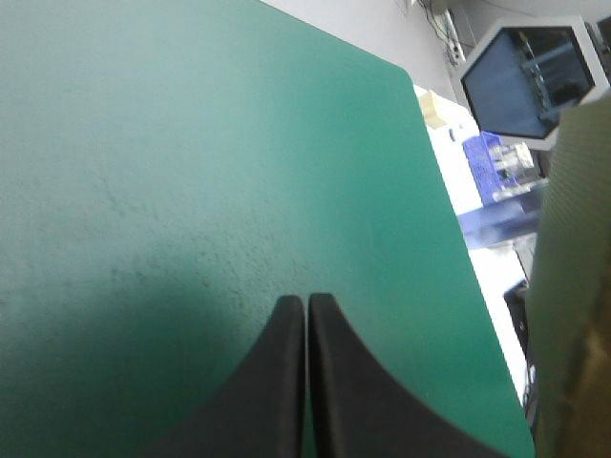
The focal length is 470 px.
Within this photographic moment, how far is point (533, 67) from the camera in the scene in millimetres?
1011

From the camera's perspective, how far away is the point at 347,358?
8.5 centimetres

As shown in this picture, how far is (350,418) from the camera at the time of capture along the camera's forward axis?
0.067 meters

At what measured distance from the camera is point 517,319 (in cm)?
105.8

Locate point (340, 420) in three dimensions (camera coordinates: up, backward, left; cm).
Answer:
(-3.0, -6.7, -0.5)

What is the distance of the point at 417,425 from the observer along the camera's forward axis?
0.065 m

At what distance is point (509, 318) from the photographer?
3.333 ft

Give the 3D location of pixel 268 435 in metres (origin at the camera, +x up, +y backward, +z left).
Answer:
(-0.030, -0.063, 0.004)

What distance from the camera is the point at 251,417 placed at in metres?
0.068

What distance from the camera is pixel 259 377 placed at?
0.079 metres

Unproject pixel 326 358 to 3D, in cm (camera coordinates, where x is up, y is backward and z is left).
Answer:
(-2.8, -8.6, -0.5)

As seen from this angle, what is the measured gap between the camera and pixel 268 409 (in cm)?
7.0
